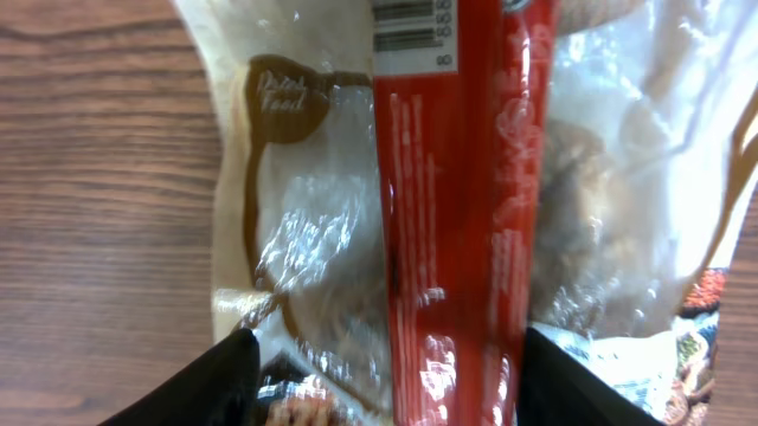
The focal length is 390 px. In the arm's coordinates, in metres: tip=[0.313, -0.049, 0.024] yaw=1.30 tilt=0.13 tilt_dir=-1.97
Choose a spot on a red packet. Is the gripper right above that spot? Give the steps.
Red packet: pixel (458, 161)
Spot straight below the gripper: (377, 344)
Offset right in the picture ≈ 0.016 m
Offset up in the picture ≈ 0.051 m
Picture right, in the arm's axes = (cos(yaw), sin(yaw)) = (cos(1.30), sin(1.30)) = (0.267, 0.964)
Picture up, in the arm's axes = (-sin(yaw), cos(yaw)) = (-0.964, 0.267)
Move = offset right × picture right + offset up × picture up = 0.016 × (0.267, 0.964) + 0.051 × (-0.964, 0.267) = (-0.045, 0.029) m
Target = tip + move = (0.313, -0.049) + (-0.045, 0.029) = (0.268, -0.020) m
Length of the move = √((-0.045)² + 0.029²) = 0.054 m
Lined up (within 0.02 m)? 0.054 ≥ 0.02, so no
